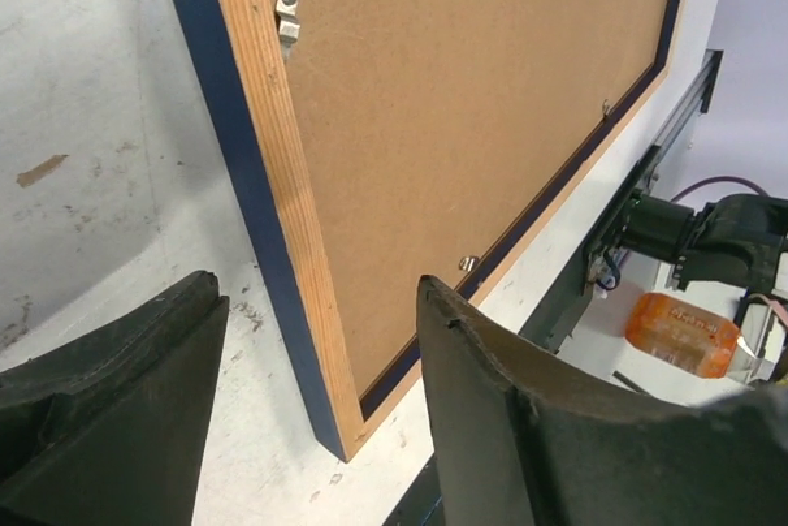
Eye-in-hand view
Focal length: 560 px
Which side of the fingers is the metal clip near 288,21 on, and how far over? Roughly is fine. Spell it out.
left by one centimetre

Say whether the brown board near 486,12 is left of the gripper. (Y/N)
N

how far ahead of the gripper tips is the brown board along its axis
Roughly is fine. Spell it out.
fourteen centimetres

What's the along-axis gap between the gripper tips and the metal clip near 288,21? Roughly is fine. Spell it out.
six centimetres

